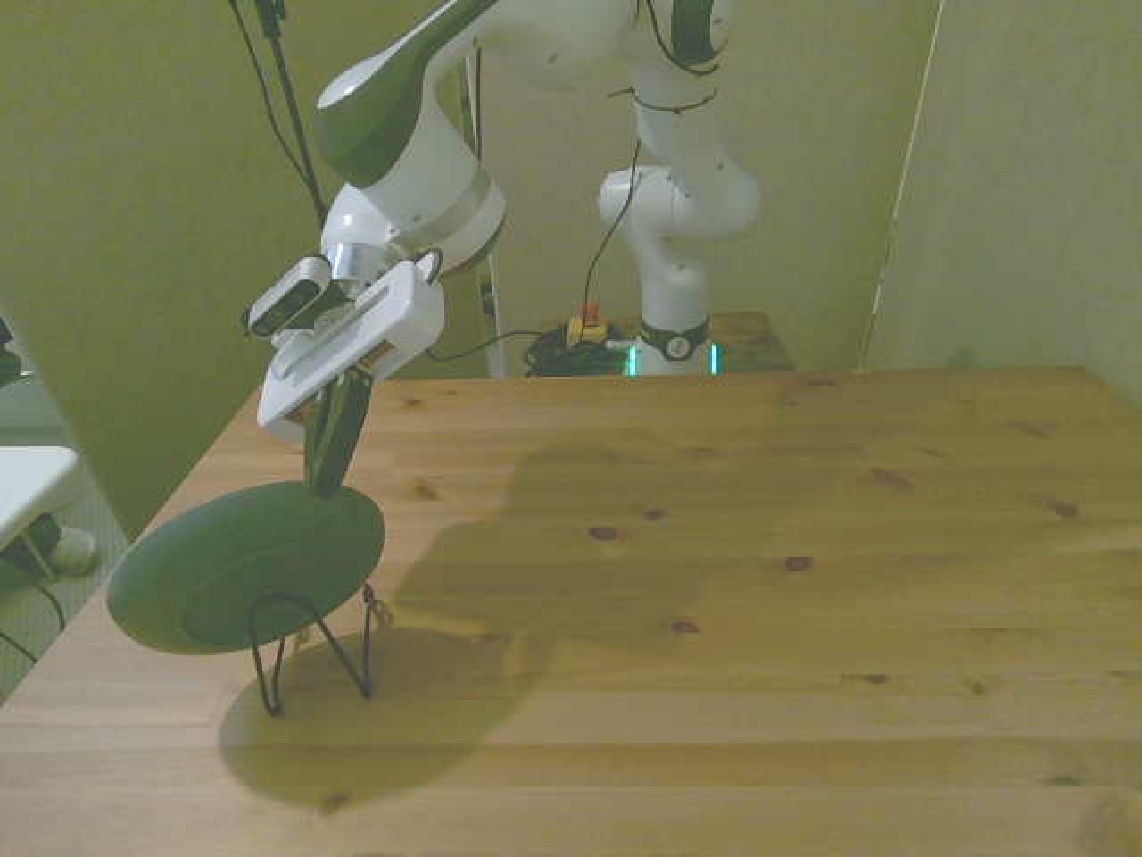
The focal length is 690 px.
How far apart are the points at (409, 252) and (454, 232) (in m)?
0.05
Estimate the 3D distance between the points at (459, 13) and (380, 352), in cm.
28.6
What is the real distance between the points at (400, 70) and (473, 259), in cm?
15.8
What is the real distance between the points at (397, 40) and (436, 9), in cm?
4.9
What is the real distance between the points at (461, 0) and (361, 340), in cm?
29.7
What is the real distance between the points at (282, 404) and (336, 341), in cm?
7.1
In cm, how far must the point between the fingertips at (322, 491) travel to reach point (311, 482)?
1.2
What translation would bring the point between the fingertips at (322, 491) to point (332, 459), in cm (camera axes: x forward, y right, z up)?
0.5, 0.6, 2.2
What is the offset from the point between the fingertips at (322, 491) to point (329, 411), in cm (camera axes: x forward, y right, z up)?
2.6, -0.4, 5.7
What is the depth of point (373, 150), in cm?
51.9
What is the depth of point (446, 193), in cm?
56.4
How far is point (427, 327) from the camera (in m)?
0.50
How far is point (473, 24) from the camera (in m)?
0.57
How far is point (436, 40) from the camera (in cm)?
54.9
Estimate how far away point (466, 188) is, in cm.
57.4
